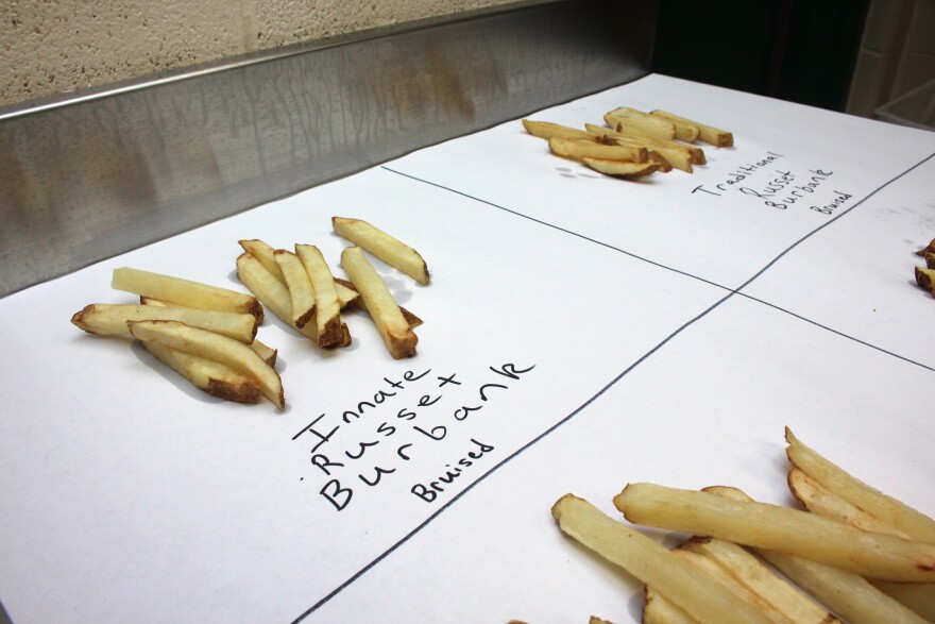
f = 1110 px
**What size is the french fry with potato skin at pixel x=180, y=314 along its longest edge? In cm, please. Answer in JSON.**
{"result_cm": 8.6}

**What depth does the camera see the french fry with potato skin at pixel x=180, y=314 at? In cm, please. Answer in JSON.**
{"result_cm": 52.4}

**How long do you think the pile of french fries at pixel x=237, y=316 is? In cm, please. Answer in JSON.**
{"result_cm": 17.0}

